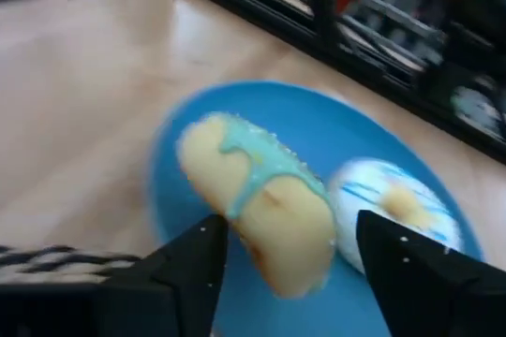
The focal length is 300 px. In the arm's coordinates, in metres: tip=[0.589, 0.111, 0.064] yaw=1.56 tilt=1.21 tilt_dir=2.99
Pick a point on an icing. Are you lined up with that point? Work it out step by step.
Icing: at (274, 160)
Spot straight below the gripper: (293, 221)
Error right in the picture: about -0.014 m
Error up in the picture: about 0.009 m
Picture right, in the arm's axes = (cos(yaw), sin(yaw)) = (cos(1.56), sin(1.56)) = (0.011, 1.000)
Picture up, in the arm's axes = (-sin(yaw), cos(yaw)) = (-1.000, 0.011)
Move = error right * picture right + error up * picture up = -0.014 * (0.011, 1.000) + 0.009 * (-1.000, 0.011) = (-0.009, -0.014) m
New position = tip + move = (0.589, 0.111) + (-0.009, -0.014) = (0.580, 0.097) m
Length of the move = sqrt((-0.009)^2 + (-0.014)^2) = 0.017 m
Lined up (within 0.02 m)? 0.017 < 0.02, so yes
